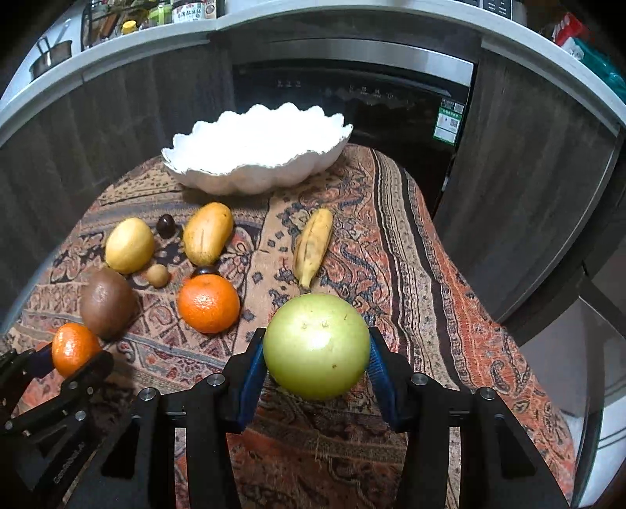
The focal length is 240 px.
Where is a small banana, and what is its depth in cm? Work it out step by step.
Pixel: (312, 244)
Edge pixels: (296, 241), (325, 252)
Size in pixels = √((325 − 296)² + (252 − 241)²) = 31 px
Actual size ≈ 2.6 cm
Distance from the camera = focal length × actual size ÷ size in pixels = 240 × 2.6 ÷ 31 = 20.1 cm
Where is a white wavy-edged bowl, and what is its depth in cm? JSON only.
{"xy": [261, 149], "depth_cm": 39.2}
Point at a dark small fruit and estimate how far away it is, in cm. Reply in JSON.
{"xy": [200, 269], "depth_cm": 19.2}
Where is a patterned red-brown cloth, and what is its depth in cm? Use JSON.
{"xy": [333, 453], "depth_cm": 11.7}
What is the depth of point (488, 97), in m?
0.252
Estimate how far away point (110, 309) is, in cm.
14.8
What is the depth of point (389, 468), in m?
0.109
